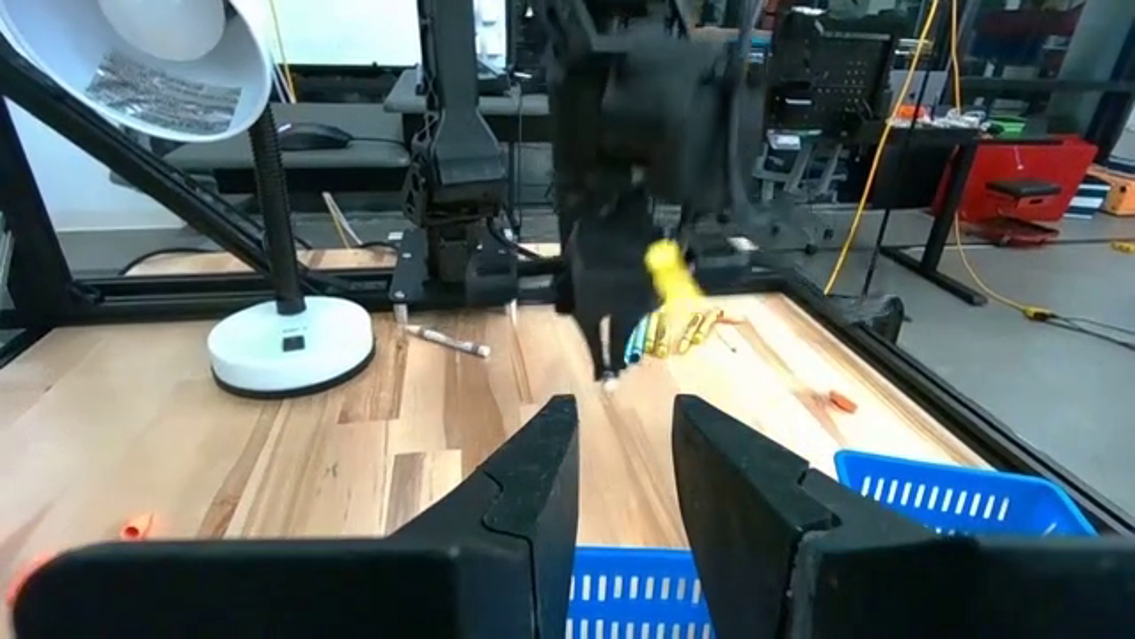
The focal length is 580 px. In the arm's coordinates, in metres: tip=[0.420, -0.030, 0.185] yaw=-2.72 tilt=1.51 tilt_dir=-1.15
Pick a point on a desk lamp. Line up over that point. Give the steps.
Desk lamp: pixel (160, 61)
Going straight down, the gripper lands: below the image
Offset right in the image: about -0.271 m
Offset up in the image: about 0.288 m
Image right, in the arm's axes = (cos(yaw), sin(yaw)) = (cos(-2.72), sin(-2.72)) = (-0.912, -0.409)
Image up, in the arm's axes = (-sin(yaw), cos(yaw)) = (0.409, -0.912)
Move = offset right * image right + offset up * image up = -0.271 * (-0.912, -0.409) + 0.288 * (0.409, -0.912) = (0.365, -0.152) m
New position = tip + move = (0.420, -0.030) + (0.365, -0.152) = (0.785, -0.182) m
Distance to move = sqrt(0.365^2 + (-0.152)^2) = 0.395 m
Lined up to begin with (within 0.02 m)? 0.395 >= 0.02, so no
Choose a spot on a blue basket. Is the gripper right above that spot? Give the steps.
Blue basket: pixel (960, 499)
Going straight down, the gripper lands: below the image
Offset right in the image: about 0.196 m
Offset up in the image: about 0.143 m
Image right, in the arm's axes = (cos(yaw), sin(yaw)) = (cos(-2.72), sin(-2.72)) = (-0.912, -0.409)
Image up, in the arm's axes = (-sin(yaw), cos(yaw)) = (0.409, -0.912)
Move = offset right * image right + offset up * image up = 0.196 * (-0.912, -0.409) + 0.143 * (0.409, -0.912) = (-0.120, -0.211) m
New position = tip + move = (0.420, -0.030) + (-0.120, -0.211) = (0.300, -0.241) m
Distance to move = sqrt((-0.120)^2 + (-0.211)^2) = 0.243 m
Lined up (within 0.02 m)? 0.243 >= 0.02, so no
